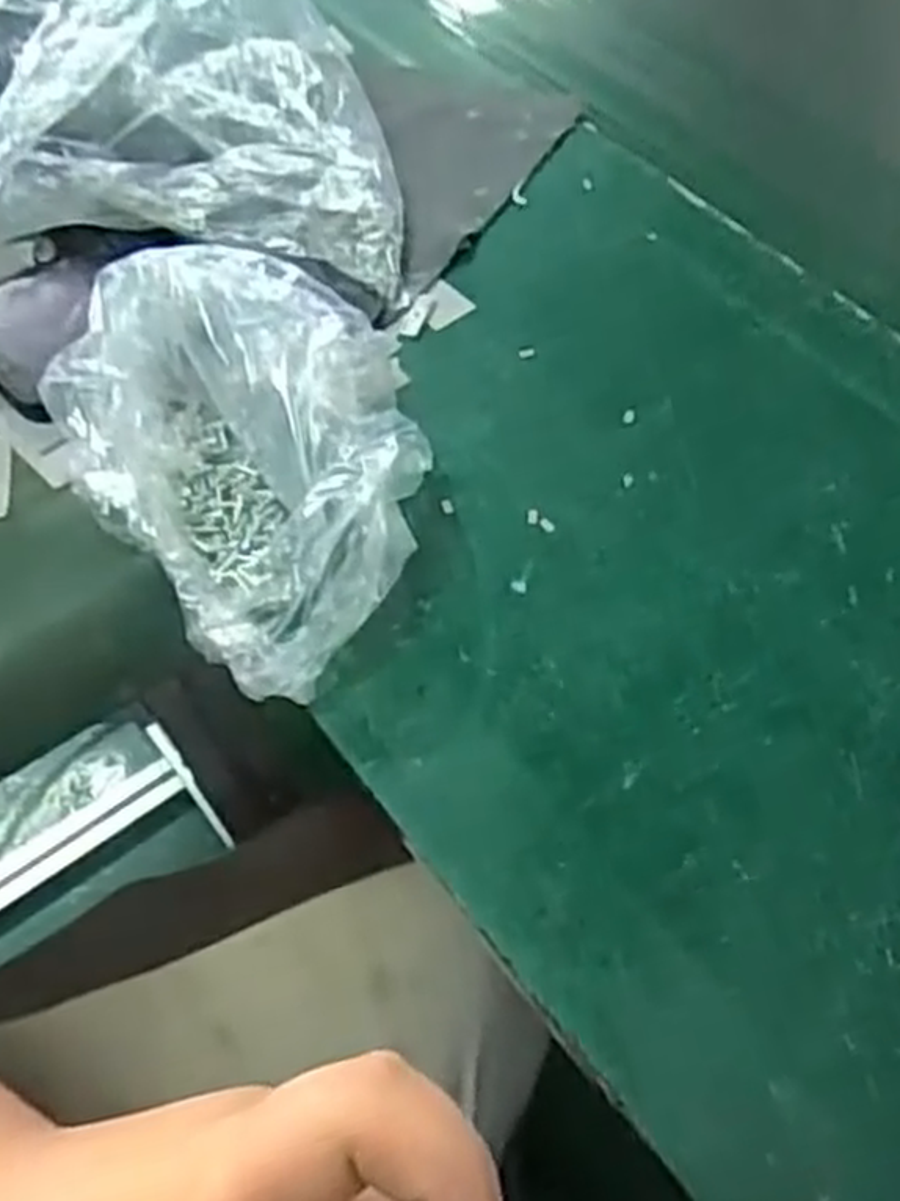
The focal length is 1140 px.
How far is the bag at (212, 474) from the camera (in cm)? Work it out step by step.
Opposite edges: (68, 344), (396, 583)
Real span ≈ 13.8 cm
Span in the image = √((396 − 68)² + (583 − 344)²) = 406 px
Distance from the camera = focal length × real span / span in the image = 1140 × 13.8 / 406 = 38.7 cm
